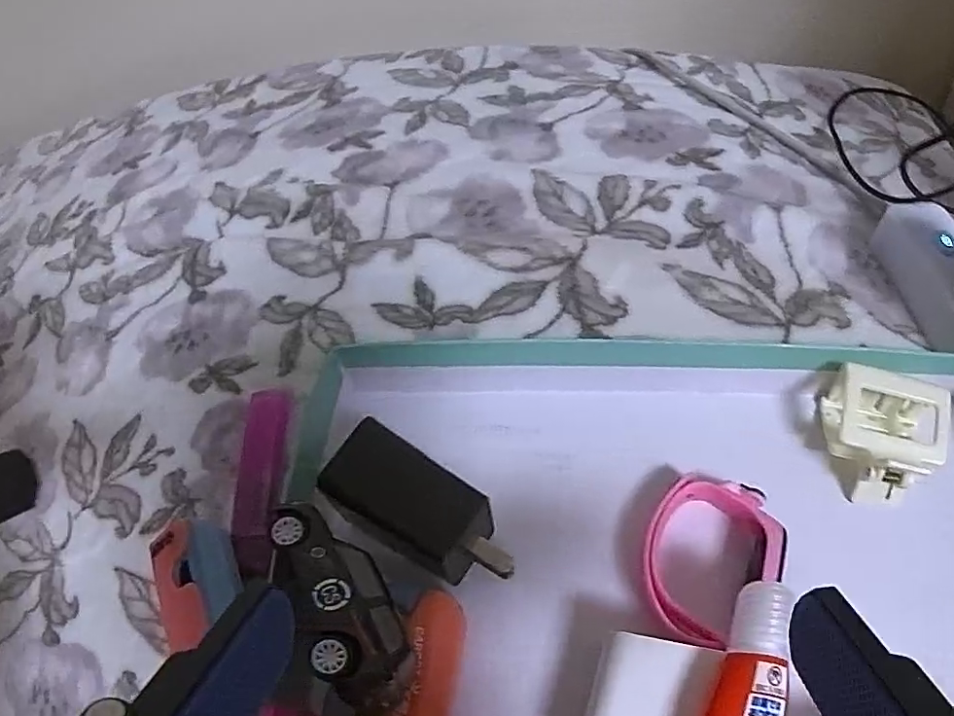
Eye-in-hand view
Okay, the black adapter at (408,501) versus the black toy car: which one's closer to the camera? Answer in a sentence. Answer: Of the black adapter at (408,501) and the black toy car, the one in front from the camera's view is the black toy car.
How wide does the hand have to open to take the black adapter at (408,501)? Tell me briefly. Answer: The black adapter at (408,501) is approximately 3.0 centimetres in width.
how long is the black adapter at (408,501) actually, not in the image
Answer in a sentence. Answer: The longest measurement of the black adapter at (408,501) is around 6.9 centimetres.
